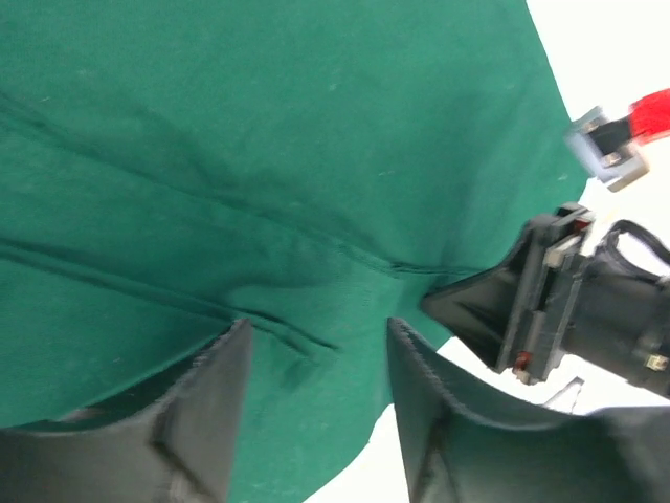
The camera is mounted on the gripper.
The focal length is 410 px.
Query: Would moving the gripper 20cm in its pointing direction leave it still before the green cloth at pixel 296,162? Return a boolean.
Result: false
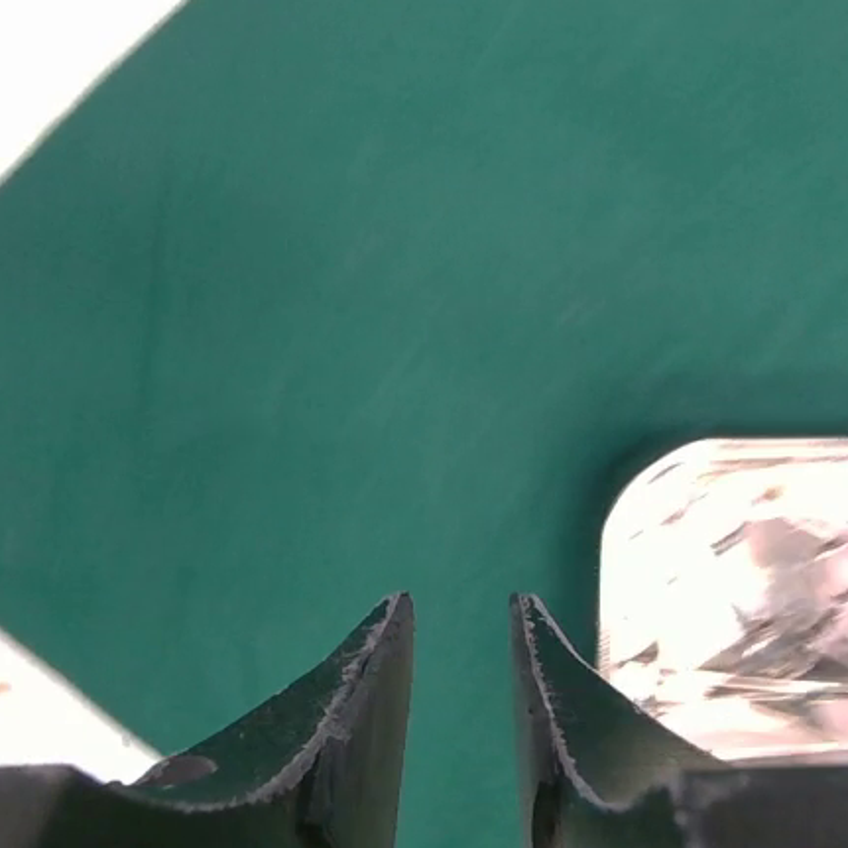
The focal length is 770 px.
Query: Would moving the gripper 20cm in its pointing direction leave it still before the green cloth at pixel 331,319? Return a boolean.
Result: false
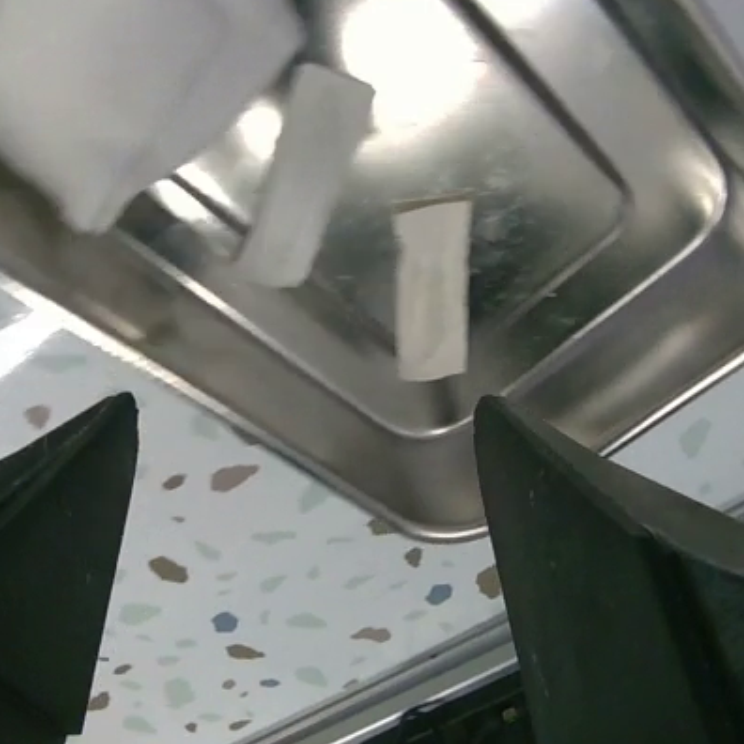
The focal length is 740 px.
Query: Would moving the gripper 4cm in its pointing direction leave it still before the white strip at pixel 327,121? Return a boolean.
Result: true
